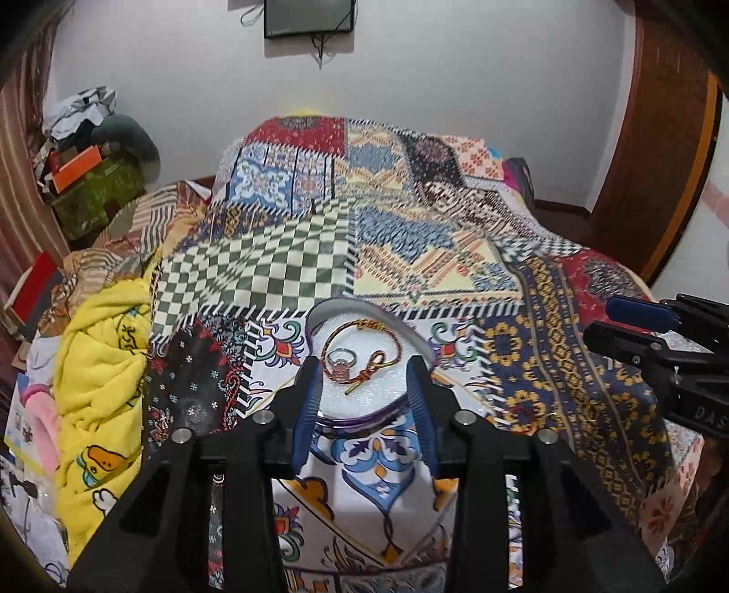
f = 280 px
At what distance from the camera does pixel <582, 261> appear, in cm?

32

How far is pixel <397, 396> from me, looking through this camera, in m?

0.17

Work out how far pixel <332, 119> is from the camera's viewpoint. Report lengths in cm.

65

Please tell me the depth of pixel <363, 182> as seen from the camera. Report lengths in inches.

22

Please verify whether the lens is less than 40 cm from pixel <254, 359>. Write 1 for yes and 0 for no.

1

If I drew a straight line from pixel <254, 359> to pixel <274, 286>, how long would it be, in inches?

3

